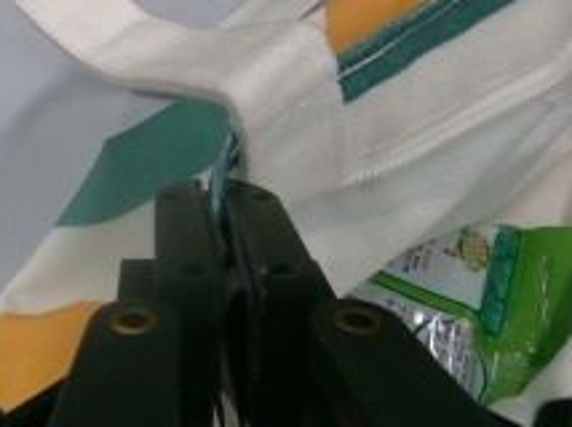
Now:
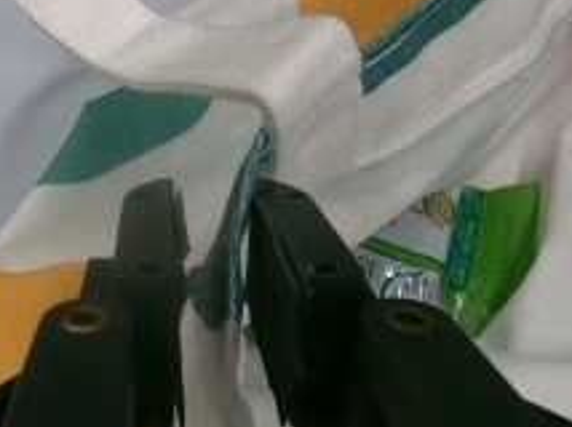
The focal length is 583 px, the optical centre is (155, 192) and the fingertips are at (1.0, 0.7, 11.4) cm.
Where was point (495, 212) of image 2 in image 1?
[533, 254]
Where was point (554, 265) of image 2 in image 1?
out of view
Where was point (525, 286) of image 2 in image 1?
[571, 344]
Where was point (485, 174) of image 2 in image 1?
[522, 213]
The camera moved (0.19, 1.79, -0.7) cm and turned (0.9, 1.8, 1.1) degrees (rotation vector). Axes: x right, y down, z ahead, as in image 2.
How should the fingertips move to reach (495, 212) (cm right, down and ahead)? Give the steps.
Same point in image 1: (533, 254)
Lens distortion: small
Corrected for the turn = (533, 254) rotated by (-0.9, -1.8, -1.1) degrees = (509, 255)
Disparity in y = 255 - 212 = 43 px
Pixels from centre = 255 - 192 = 63 px
Depth = (focal length * move down - pixels from centre * move ahead) / disparity = (583 * 1.79 - 63 * (-0.7)) / 43 = (1043.57 - (-44.1)) / 43 = 1087.67 / 43 = 25.3 cm
Right of the camera: about 14.9 cm
Down from the camera: about 0.8 cm
Offset = (right, down, depth) - fingertips = (14.9, 0.8, 25.3) - (1.0, 0.7, 11.4) = (13.9, 0.1, 13.9) cm
If I closed now, would that point be between the fingertips? no
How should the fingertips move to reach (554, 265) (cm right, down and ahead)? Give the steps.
Same point in image 1: out of view, so can't triangulate
Depth by eye: about 23.0 cm
Right of the camera: about 15.9 cm
Down from the camera: about 2.9 cm
Offset = (right, down, depth) - fingertips = (15.9, 2.9, 23.0) - (1.0, 0.7, 11.4) = (14.9, 2.2, 11.6) cm
If I closed now, would that point be between the fingertips? no
